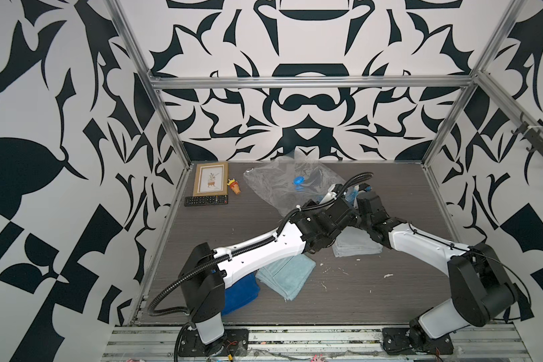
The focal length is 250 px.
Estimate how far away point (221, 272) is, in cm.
43.5
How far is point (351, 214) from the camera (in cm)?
59.0
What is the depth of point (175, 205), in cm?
112.8
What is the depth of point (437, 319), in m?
0.592
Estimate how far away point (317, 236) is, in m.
0.536
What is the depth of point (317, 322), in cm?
79.9
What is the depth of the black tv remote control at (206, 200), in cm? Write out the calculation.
Real size ≈ 18.2 cm
Edge pixels: (183, 202), (228, 199)
Size in the image = √((228 − 183)² + (202 − 199)²) = 45 px
Distance from the camera = focal length × real size / size in the image = 250 × 18.2 / 45 = 101.1 cm
